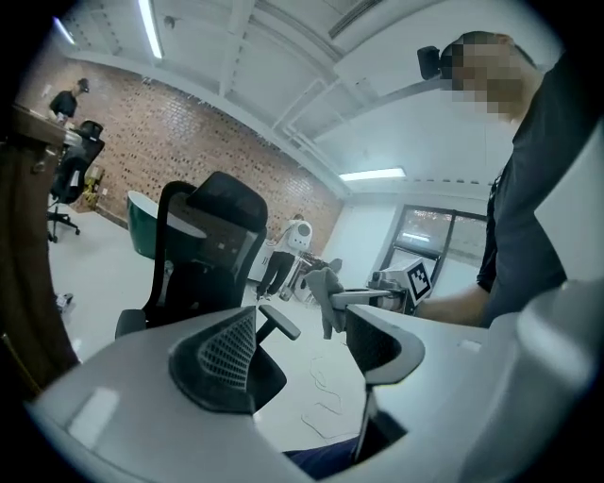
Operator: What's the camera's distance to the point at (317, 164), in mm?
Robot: approx. 2847 millimeters
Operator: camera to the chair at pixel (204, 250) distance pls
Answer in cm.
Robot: approx. 52.8 centimeters
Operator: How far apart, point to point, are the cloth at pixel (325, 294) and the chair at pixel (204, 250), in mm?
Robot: approx. 554 millimeters
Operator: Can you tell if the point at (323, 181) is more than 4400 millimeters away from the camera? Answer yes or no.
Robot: no
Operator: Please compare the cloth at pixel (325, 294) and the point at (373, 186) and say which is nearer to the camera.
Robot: the cloth at pixel (325, 294)
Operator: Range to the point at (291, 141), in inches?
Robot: approx. 96.9 inches
